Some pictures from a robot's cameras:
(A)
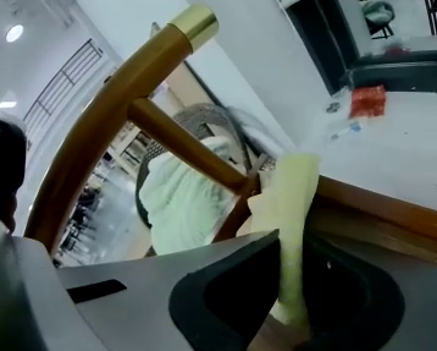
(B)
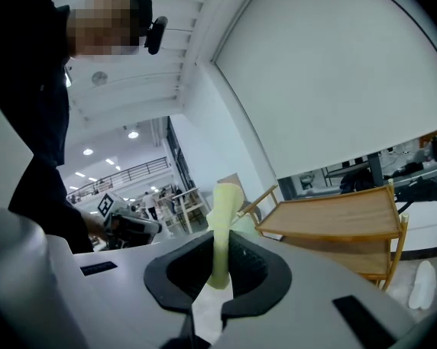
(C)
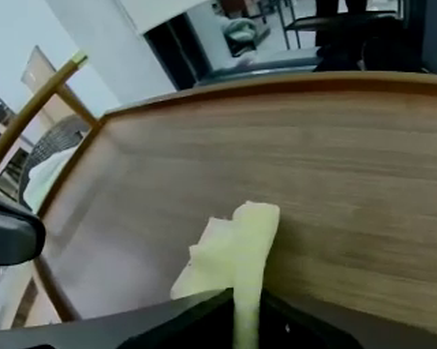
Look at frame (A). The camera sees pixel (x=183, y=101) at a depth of 1283mm.
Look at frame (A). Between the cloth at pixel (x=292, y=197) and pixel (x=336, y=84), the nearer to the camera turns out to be the cloth at pixel (x=292, y=197).
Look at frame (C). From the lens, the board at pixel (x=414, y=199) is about 86mm away.
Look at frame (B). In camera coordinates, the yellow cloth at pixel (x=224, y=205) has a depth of 103mm.
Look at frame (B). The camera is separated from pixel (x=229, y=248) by 91mm.
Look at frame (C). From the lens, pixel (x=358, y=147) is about 123mm away.
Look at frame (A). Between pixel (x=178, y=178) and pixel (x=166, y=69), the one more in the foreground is pixel (x=166, y=69).
